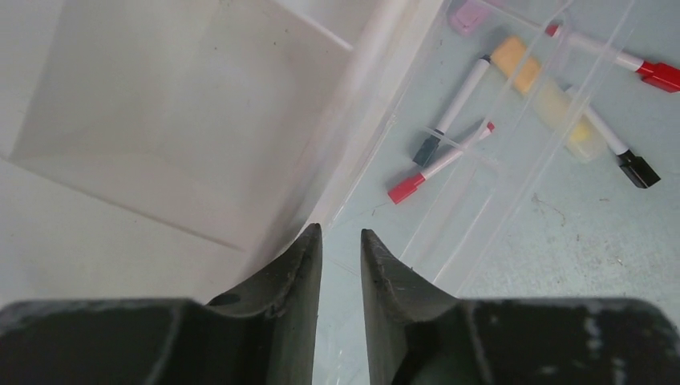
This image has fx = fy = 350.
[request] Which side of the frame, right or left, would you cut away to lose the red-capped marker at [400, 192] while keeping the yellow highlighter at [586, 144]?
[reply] left
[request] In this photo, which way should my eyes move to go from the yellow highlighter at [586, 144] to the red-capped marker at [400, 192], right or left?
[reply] left
